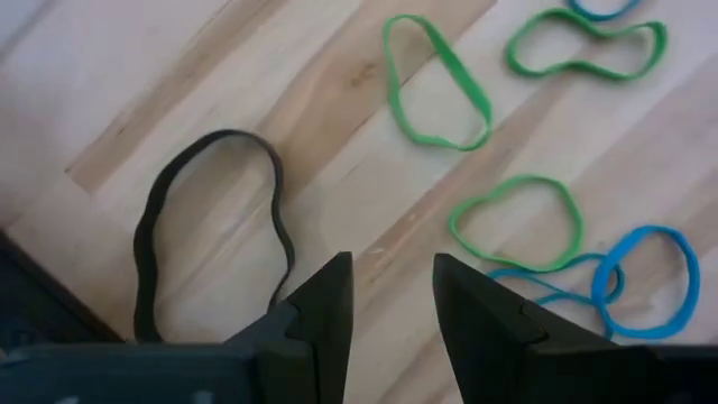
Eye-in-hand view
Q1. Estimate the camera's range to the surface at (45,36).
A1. Around 17 centimetres.

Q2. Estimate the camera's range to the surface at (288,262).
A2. Around 18 centimetres.

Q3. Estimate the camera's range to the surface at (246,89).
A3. Around 17 centimetres.

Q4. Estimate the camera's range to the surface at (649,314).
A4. Around 19 centimetres.

